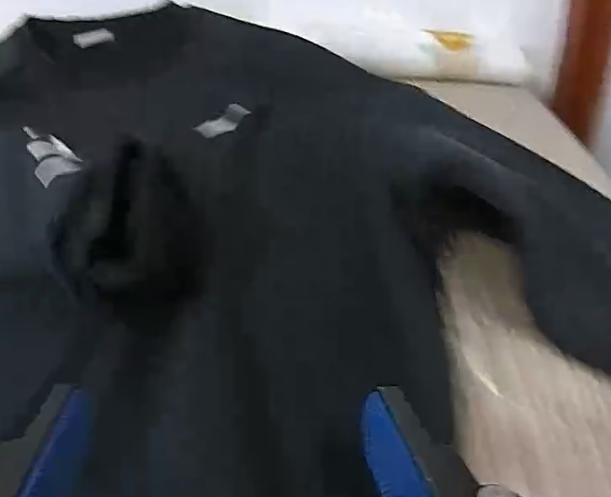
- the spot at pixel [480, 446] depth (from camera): 23.1cm.
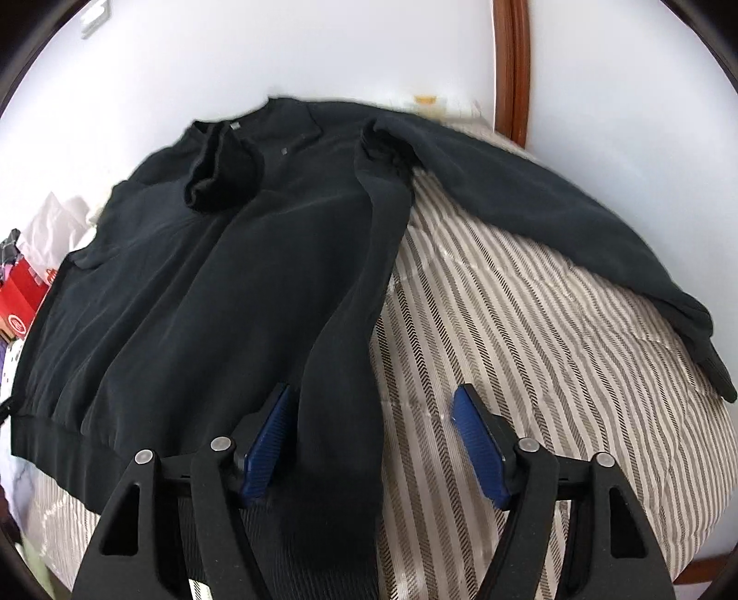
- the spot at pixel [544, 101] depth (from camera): 32.1cm.
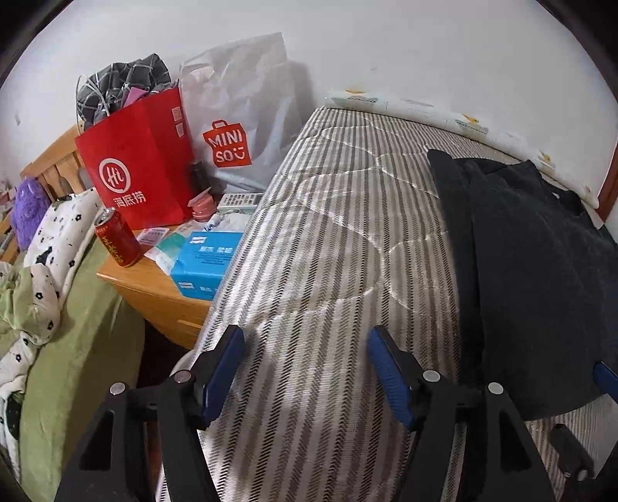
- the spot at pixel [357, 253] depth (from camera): 15.3cm.
